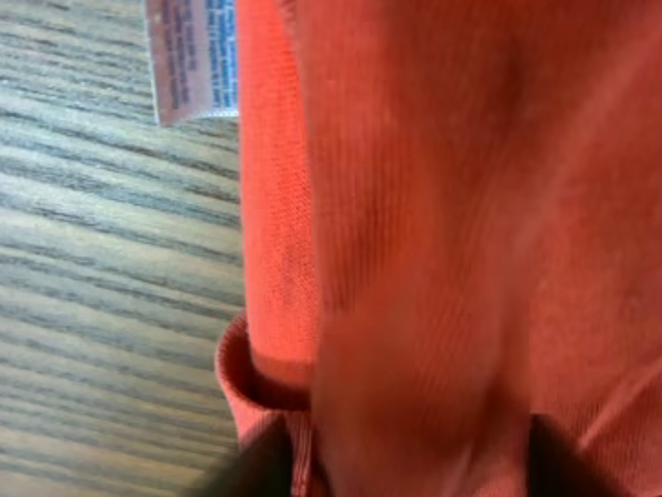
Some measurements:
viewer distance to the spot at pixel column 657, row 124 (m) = 0.087
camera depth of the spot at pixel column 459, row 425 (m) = 0.100
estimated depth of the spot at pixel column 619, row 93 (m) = 0.084
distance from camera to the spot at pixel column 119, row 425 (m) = 0.149
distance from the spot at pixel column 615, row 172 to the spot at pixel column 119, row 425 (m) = 0.124
